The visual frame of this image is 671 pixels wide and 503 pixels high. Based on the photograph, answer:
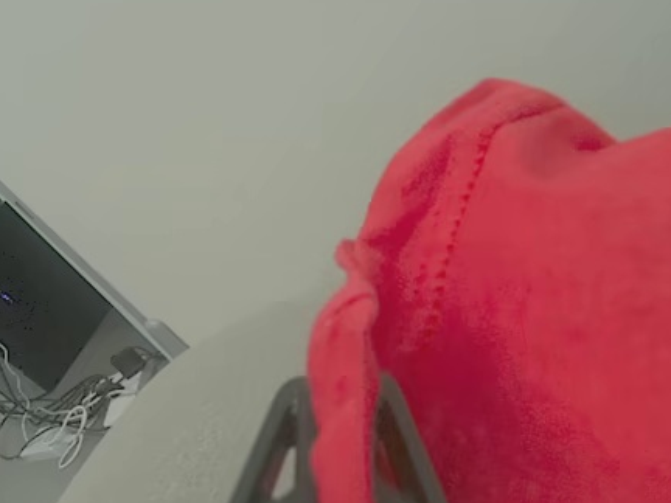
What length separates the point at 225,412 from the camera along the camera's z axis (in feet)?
1.60

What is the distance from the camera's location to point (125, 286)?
1.15 metres

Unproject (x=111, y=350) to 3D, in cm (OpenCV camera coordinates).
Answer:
(-55.2, 24.3, 185.5)

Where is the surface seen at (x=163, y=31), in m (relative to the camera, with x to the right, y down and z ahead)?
(-0.182, -0.230, 0.831)

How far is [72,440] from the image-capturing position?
1.71m

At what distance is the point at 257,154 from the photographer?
0.89 m

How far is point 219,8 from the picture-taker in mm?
789

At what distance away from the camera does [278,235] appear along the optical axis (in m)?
0.96

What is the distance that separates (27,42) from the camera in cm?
90.8

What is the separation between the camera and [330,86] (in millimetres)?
797

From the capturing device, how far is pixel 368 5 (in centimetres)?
72.8

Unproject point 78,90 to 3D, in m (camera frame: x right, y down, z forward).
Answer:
(-0.306, -0.189, 0.928)
